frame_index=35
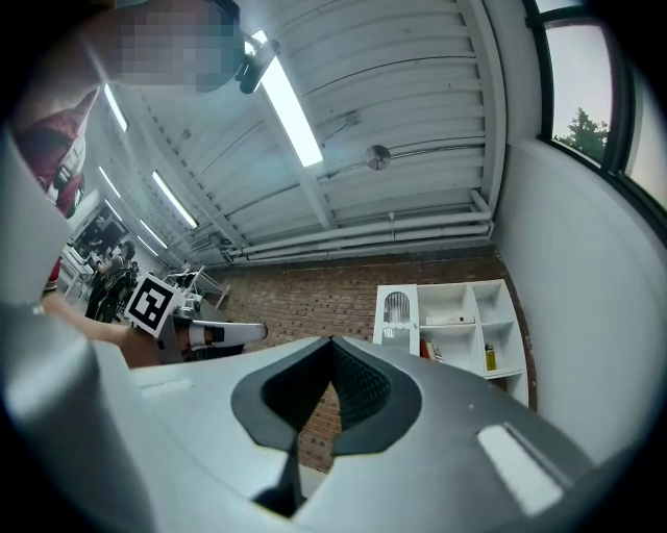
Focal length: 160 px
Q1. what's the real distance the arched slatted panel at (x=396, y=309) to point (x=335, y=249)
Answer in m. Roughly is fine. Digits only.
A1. 1.1

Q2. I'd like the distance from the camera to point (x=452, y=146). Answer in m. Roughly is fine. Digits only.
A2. 1.1

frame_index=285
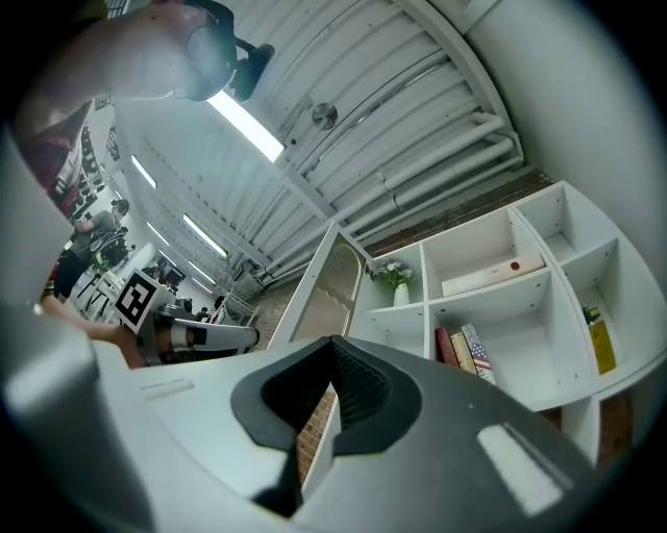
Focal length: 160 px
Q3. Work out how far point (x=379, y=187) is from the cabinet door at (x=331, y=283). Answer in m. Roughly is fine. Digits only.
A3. 0.9

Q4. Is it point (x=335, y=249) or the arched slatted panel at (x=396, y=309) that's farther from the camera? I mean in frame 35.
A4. point (x=335, y=249)

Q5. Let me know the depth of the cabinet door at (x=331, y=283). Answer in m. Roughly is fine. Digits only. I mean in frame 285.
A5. 0.6

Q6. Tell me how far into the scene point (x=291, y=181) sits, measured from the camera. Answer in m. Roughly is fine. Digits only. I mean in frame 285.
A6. 1.5

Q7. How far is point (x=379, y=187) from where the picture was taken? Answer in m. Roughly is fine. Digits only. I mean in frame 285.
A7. 1.1

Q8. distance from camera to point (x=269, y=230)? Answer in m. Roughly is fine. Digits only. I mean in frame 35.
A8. 2.5

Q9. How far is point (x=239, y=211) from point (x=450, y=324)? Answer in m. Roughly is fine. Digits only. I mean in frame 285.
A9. 3.0

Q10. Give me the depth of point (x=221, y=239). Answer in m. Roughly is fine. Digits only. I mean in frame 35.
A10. 2.9

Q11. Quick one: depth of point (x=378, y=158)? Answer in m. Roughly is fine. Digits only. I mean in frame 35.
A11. 1.0

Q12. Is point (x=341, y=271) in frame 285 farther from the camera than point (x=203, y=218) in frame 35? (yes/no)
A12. No

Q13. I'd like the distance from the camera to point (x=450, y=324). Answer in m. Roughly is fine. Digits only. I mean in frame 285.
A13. 0.5

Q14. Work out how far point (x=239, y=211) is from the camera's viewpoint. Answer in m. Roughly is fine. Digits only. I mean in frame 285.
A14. 2.4

